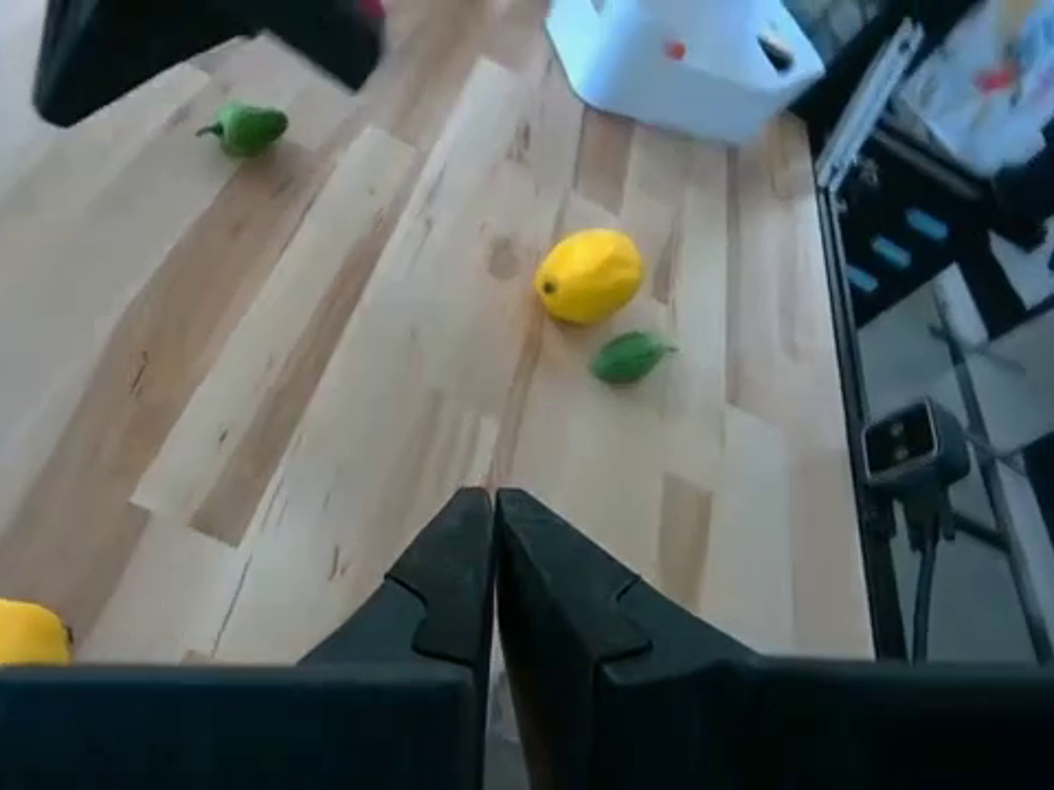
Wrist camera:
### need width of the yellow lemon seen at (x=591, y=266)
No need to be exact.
Close to 6 centimeters.

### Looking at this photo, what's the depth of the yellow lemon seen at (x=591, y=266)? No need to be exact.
It's about 37 centimeters away.

